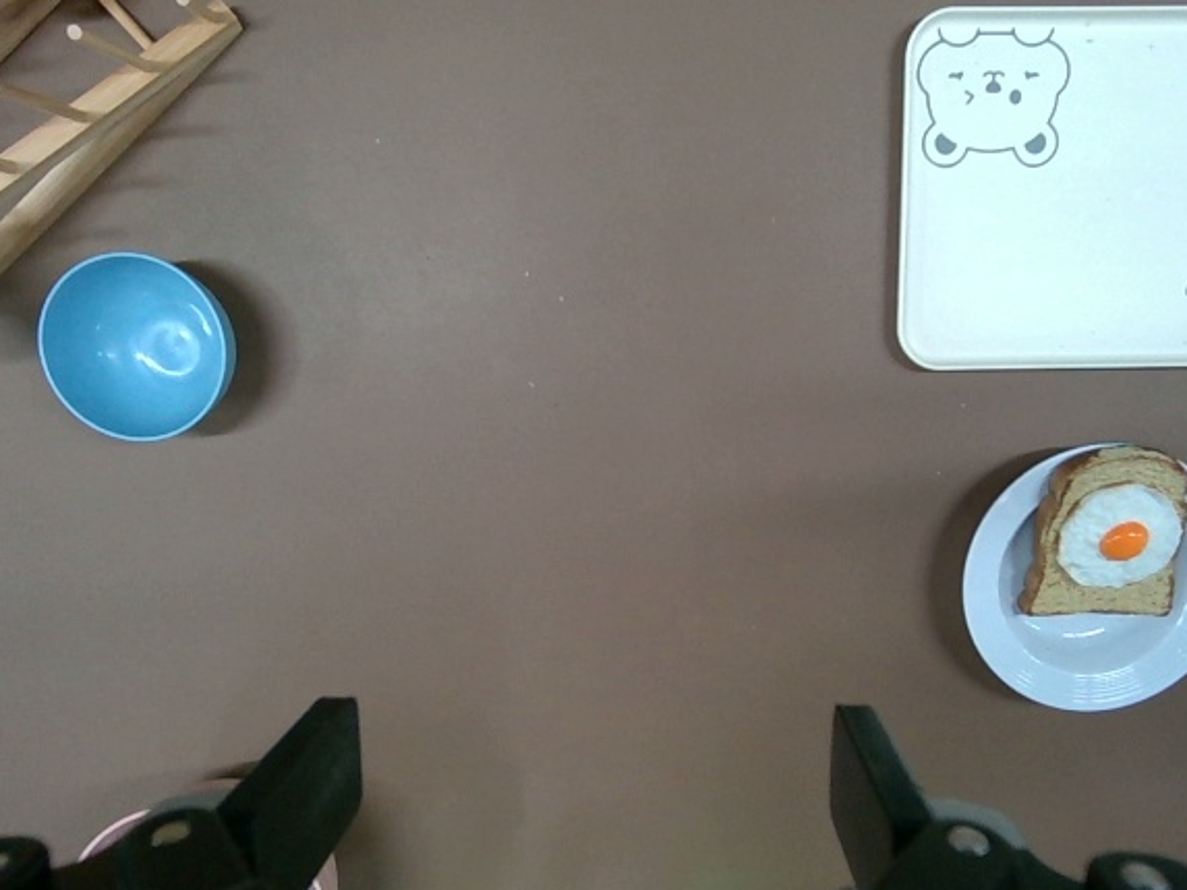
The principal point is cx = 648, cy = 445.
> If the camera's axes are x right, y down, z forward, what are the coordinates of the egg relative to the camera, in inches?
(14.2, 2.5, 23.8)
